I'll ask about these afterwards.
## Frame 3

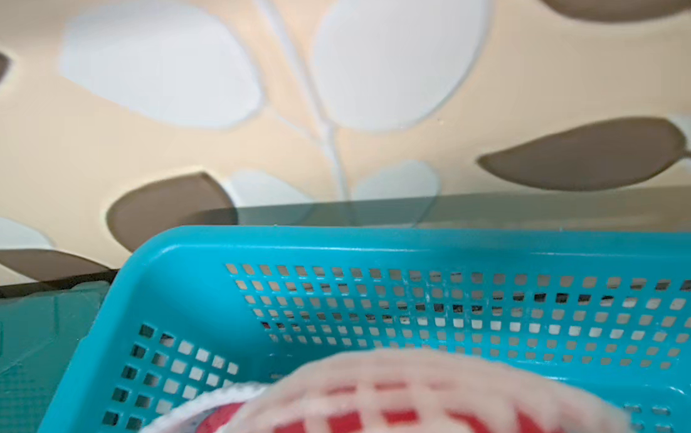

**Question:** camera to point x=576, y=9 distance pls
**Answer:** 15.8 centimeters

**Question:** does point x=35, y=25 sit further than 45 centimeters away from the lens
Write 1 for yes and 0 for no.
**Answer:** 0

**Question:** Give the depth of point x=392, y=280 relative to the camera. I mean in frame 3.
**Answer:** 22.0 centimeters

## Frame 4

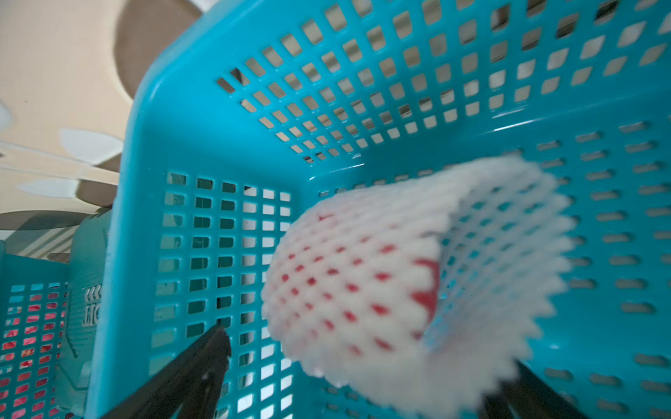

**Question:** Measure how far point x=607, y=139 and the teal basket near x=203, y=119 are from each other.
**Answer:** 20.1 centimeters

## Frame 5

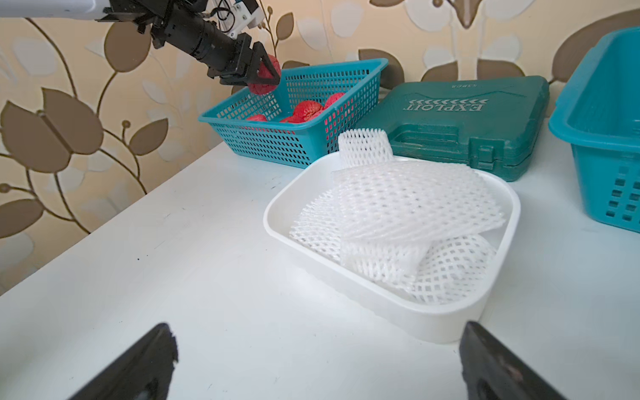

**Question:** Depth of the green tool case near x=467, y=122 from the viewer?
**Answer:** 38.3 centimeters

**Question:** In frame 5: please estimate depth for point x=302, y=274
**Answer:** 34.4 centimeters

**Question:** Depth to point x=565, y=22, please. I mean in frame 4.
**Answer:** 9.0 centimeters

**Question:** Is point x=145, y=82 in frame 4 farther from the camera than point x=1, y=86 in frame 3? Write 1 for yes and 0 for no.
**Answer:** 0

